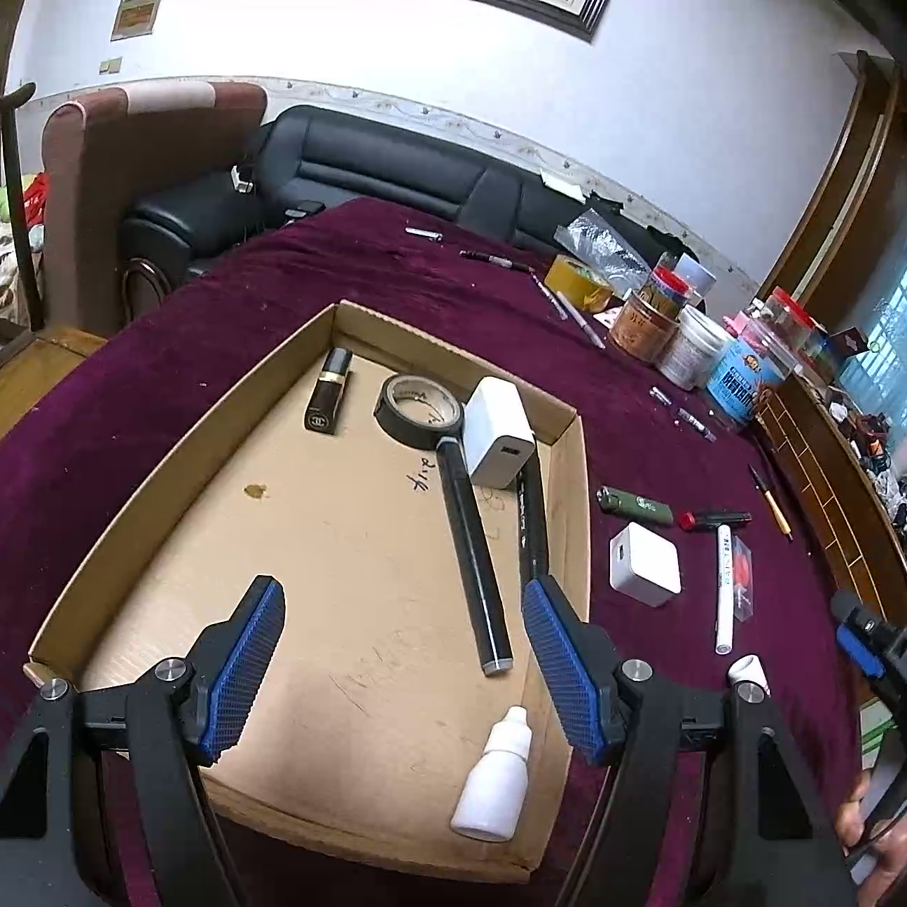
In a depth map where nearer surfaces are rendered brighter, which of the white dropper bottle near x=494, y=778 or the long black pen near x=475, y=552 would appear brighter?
The white dropper bottle
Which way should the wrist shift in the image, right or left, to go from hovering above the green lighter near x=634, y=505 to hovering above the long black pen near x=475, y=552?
Left
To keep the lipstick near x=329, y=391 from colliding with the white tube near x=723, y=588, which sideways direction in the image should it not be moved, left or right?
Right
